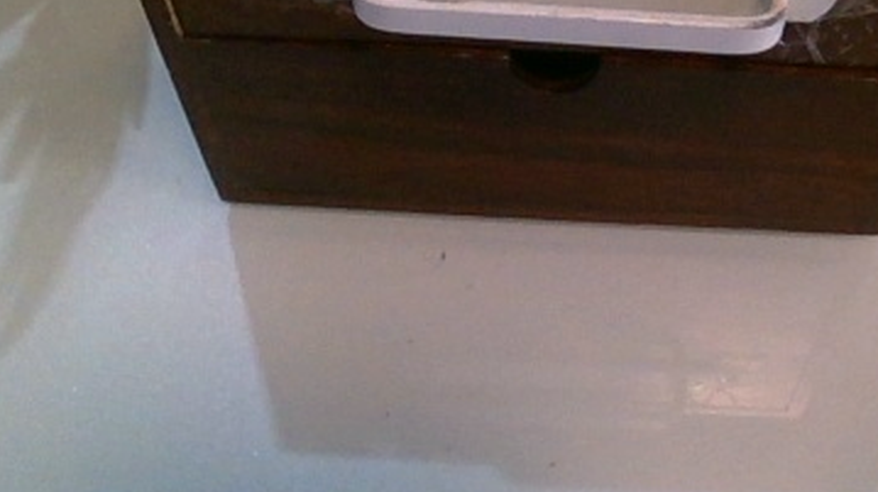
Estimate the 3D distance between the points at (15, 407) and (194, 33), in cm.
21.9
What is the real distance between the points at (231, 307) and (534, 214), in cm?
16.3
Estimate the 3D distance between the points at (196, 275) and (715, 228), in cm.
25.5
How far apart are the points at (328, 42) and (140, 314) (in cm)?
18.7
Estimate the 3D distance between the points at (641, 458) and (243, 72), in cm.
25.7
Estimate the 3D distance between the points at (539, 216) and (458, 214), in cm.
4.9
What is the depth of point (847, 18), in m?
0.399
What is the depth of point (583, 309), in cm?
49.4
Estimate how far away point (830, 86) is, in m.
0.428
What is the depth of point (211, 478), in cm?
42.9
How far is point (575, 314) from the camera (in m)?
0.502
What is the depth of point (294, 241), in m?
0.488
